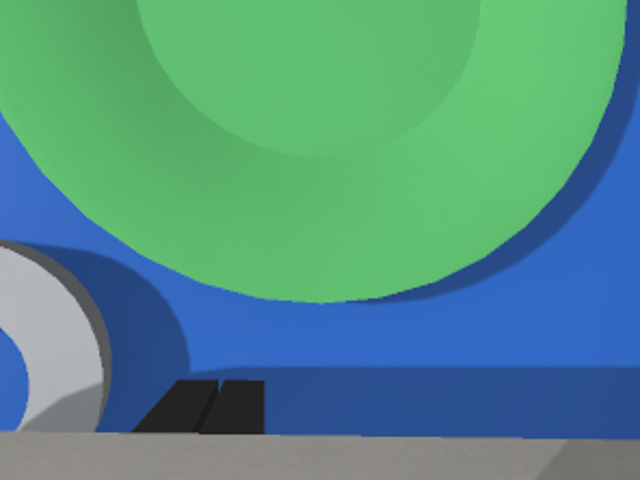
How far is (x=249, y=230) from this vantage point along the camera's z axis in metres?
0.162

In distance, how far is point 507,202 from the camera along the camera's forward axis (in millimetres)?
170

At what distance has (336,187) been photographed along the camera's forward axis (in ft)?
0.560

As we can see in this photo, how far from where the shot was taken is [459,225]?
169mm

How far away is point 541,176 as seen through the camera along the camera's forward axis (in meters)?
0.171

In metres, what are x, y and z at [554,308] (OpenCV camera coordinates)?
(0.062, 0.018, 0.190)

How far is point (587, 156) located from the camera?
19.1 centimetres

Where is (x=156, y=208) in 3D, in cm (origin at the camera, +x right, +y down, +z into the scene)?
(-3.5, -0.7, 15.7)

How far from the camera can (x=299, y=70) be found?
173 millimetres

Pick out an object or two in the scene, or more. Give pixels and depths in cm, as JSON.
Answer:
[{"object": "plate", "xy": [295, 11], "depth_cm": 17.2}]

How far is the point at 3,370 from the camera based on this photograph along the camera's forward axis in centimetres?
16.7
